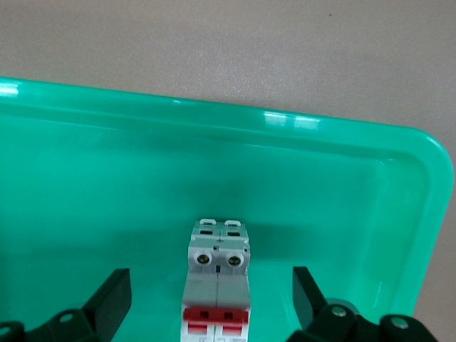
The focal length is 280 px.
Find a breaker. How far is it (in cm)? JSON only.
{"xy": [216, 301], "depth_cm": 13.8}
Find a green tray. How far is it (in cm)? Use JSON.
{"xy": [111, 174], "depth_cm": 18.7}
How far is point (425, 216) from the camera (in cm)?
16.7
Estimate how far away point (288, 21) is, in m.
0.167
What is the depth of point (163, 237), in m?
0.200
